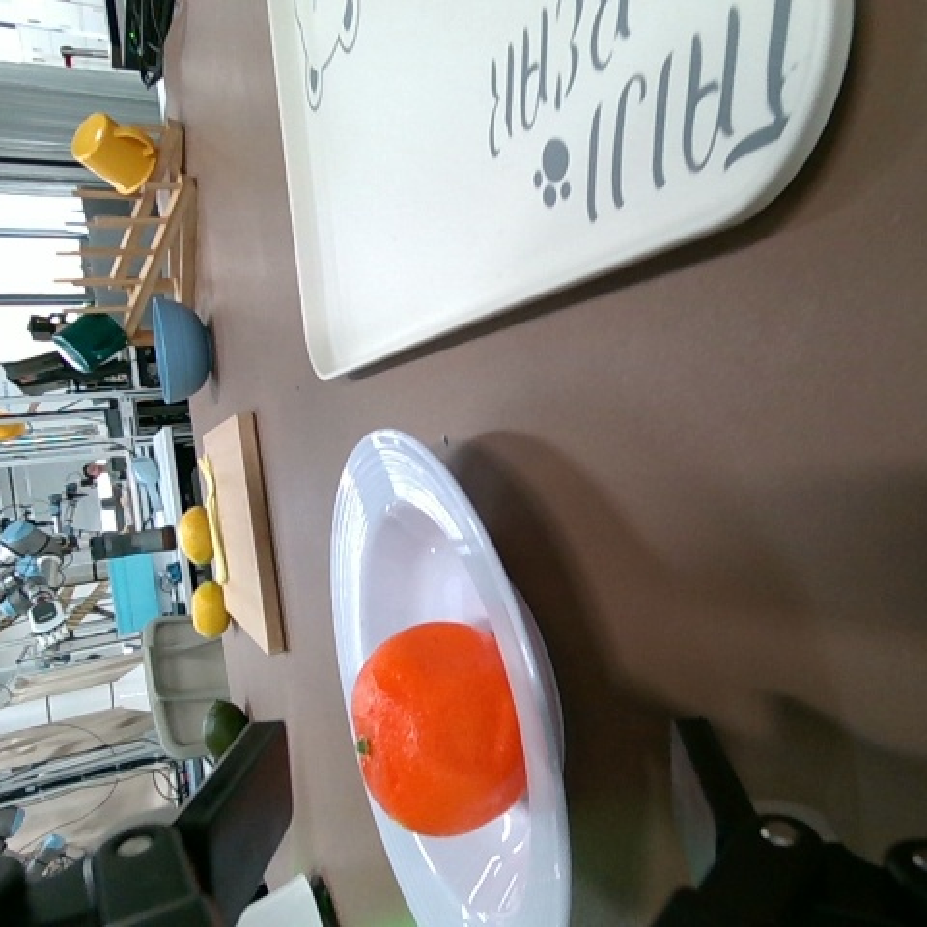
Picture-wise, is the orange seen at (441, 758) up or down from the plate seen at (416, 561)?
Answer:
down
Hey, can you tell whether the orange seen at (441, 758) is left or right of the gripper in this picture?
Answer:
left
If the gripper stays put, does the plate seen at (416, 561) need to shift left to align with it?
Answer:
no
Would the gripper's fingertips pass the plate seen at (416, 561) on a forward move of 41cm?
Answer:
yes
